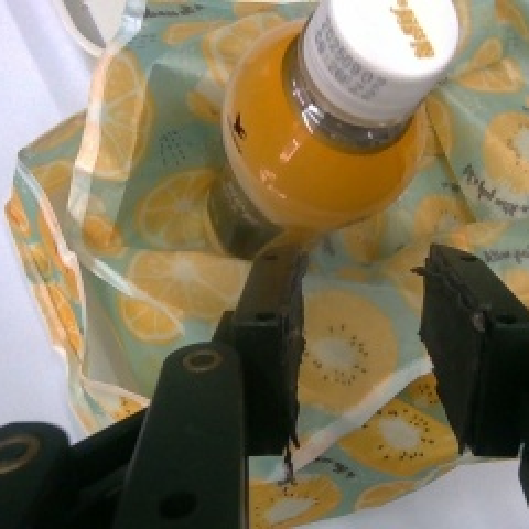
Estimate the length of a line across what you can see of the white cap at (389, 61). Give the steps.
Actual size ≈ 3.1 cm
Edge pixels: (305, 61), (448, 61)
Size in pixels = 448 − 305 = 143 px
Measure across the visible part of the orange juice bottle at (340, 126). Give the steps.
Actual size ≈ 5.5 cm
Edge pixels: (229, 91), (420, 152)
Size in pixels = √((420 − 229)² + (152 − 91)²) = 201 px
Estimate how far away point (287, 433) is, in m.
0.079
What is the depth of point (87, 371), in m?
0.176
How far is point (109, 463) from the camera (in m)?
0.065
